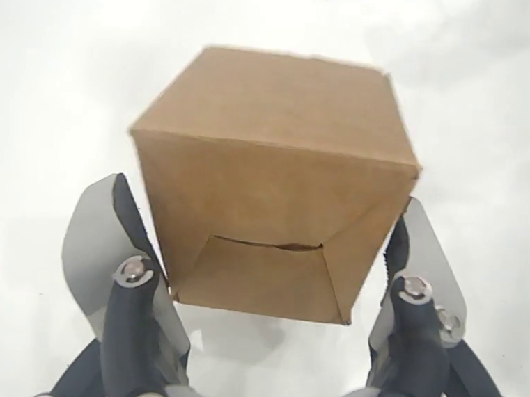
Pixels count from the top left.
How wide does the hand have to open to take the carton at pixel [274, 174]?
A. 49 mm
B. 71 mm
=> B
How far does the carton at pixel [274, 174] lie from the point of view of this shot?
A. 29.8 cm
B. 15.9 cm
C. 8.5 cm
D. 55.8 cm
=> C
